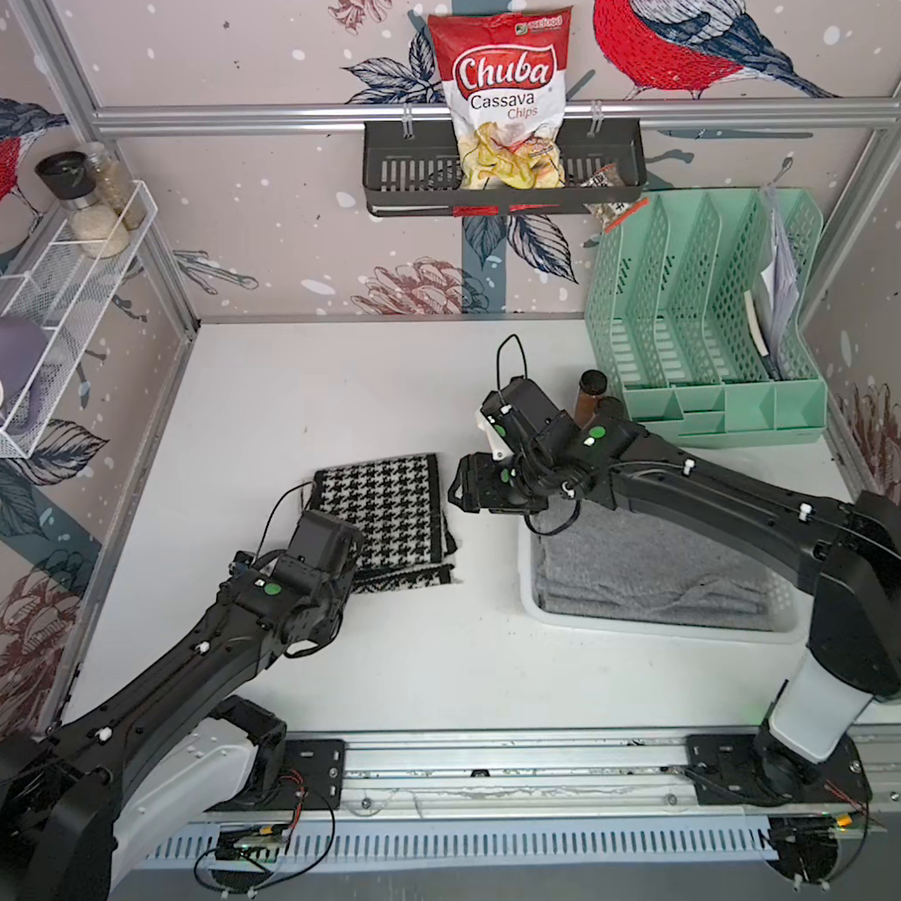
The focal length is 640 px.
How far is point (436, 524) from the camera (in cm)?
90.7
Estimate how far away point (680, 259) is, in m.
1.14
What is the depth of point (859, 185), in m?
1.03
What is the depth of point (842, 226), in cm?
108.2
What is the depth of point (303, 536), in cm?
67.9
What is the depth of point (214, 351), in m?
1.22
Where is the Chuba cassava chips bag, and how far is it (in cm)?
(508, 128), 86.6 cm
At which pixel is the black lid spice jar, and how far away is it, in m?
(100, 231), 0.845 m
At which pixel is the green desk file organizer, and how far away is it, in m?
(693, 298), 1.127 m
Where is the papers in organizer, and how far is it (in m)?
(771, 306), 0.940 m
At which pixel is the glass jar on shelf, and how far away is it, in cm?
(112, 179), 86.2 cm
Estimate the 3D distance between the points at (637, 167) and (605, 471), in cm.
54.9
